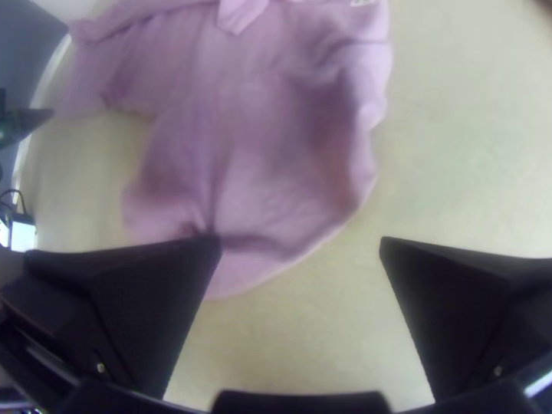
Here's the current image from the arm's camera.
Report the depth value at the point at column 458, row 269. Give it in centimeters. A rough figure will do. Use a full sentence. Looking through the camera, the point at column 458, row 269 is about 5 centimeters away.
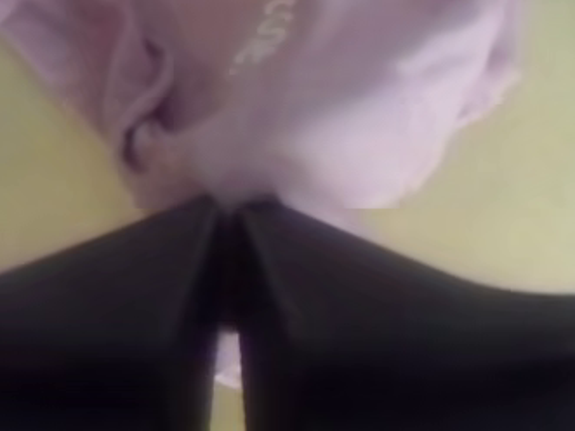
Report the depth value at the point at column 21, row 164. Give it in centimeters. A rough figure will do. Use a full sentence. Looking through the camera, the point at column 21, row 164 is about 31 centimeters away.
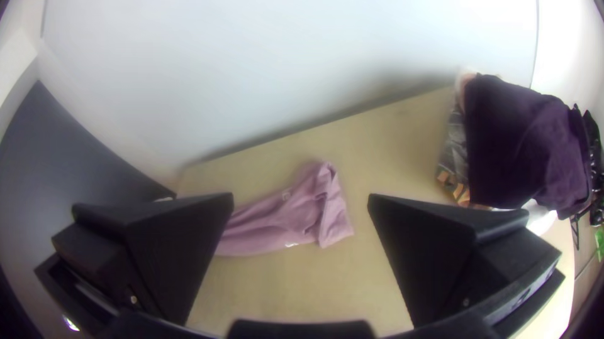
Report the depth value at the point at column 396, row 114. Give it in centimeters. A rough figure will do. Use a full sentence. Looking through the camera, the point at column 396, row 114 is about 48 centimeters away.
